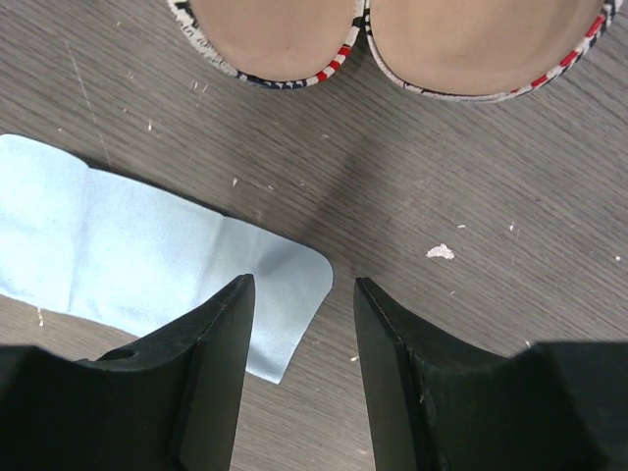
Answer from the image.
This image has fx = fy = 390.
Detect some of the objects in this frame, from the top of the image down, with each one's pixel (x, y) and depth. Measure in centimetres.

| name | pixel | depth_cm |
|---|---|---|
| beige slipper | [276, 44] | 9.5 |
| beige slipper | [451, 50] | 10.2 |
| light blue folded cloth | [133, 257] | 15.6 |

